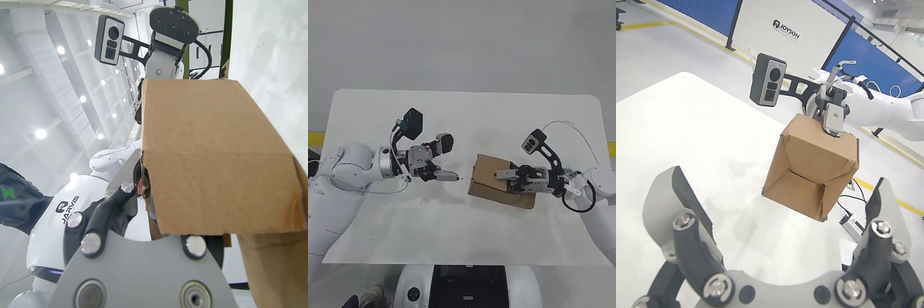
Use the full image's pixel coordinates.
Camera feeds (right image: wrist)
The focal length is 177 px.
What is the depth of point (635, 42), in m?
1.61
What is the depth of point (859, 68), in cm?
259.1
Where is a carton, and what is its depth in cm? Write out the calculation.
Location: (816, 168)
Endpoints: (774, 152), (847, 183)
Span in the image = sqrt((847 - 774)^2 + (183 - 152)^2) = 79 px
Physical span: about 7.6 cm
Distance from the camera = focal length * physical span / span in the image = 177 * 7.6 / 79 = 17.0 cm
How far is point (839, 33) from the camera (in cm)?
233.5
